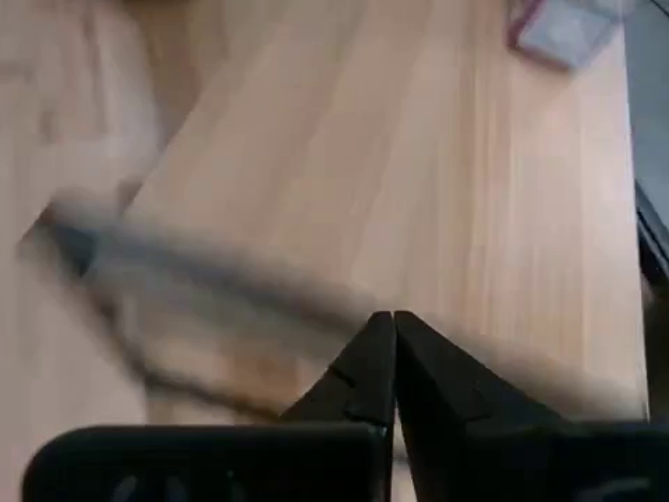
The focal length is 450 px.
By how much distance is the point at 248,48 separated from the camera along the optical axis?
193mm

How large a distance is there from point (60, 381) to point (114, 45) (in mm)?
263

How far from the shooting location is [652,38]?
235.2cm

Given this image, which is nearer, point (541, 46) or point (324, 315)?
point (324, 315)

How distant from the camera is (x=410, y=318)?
0.10m

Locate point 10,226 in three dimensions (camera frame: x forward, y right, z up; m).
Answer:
(0.285, -0.199, 0.015)

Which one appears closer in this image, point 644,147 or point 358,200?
point 358,200

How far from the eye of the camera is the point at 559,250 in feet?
0.60

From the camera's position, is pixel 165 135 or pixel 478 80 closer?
pixel 478 80

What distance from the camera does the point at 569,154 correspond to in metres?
0.21

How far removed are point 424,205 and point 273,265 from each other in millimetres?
65

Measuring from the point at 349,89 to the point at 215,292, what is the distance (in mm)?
107

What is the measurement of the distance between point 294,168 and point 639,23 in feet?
9.98

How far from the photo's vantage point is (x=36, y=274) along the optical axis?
276 millimetres

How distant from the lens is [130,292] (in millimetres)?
137

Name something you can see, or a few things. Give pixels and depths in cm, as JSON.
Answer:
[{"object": "board", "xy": [429, 166], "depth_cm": 18.6}]

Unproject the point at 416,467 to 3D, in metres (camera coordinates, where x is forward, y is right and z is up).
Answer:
(0.082, 0.015, -0.040)

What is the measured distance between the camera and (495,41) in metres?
0.24
